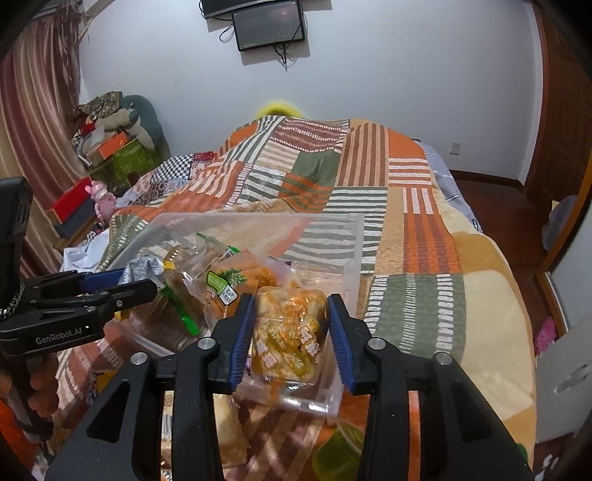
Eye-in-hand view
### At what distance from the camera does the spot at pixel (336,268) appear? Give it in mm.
235

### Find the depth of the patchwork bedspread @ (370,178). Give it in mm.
473

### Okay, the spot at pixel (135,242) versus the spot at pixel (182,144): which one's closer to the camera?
spot at pixel (135,242)

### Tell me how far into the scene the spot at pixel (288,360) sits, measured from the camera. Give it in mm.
96

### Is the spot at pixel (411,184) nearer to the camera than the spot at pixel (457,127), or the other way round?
spot at pixel (411,184)

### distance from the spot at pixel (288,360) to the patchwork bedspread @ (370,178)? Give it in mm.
465

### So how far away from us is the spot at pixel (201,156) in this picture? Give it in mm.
898

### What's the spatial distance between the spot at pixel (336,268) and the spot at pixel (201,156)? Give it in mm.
894

